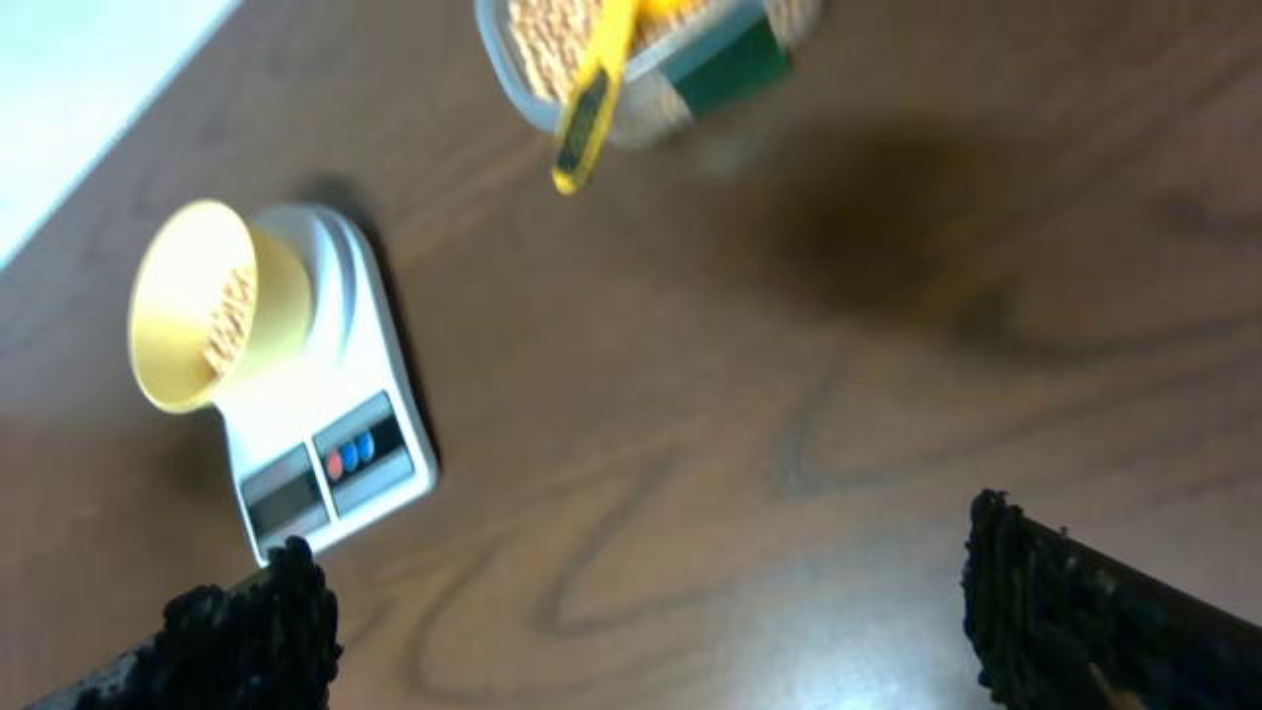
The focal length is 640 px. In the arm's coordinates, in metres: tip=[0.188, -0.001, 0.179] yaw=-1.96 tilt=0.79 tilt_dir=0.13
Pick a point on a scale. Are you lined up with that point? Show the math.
Scale: at (330, 450)
Going straight down, the gripper lands at: (838, 535)
Error right in the image ≈ -0.283 m
Error up in the image ≈ 0.042 m
Image right, in the arm's axes = (cos(yaw), sin(yaw)) = (cos(-1.96), sin(-1.96)) = (-0.379, -0.925)
Image up, in the arm's axes = (-sin(yaw), cos(yaw)) = (0.925, -0.379)
Move = error right * image right + error up * image up = -0.283 * (-0.379, -0.925) + 0.042 * (0.925, -0.379) = (0.146, 0.246) m
Goal = tip + move = (0.188, -0.001) + (0.146, 0.246) = (0.334, 0.245) m
Length of the move = sqrt(0.146^2 + 0.246^2) = 0.286 m
Lined up (within 0.02 m)? 0.286 >= 0.02, so no
